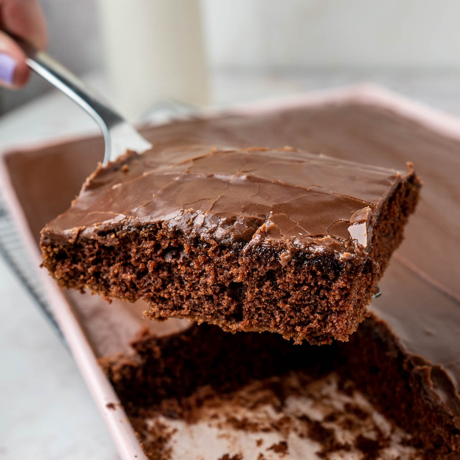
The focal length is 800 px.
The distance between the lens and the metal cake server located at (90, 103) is 279 mm.
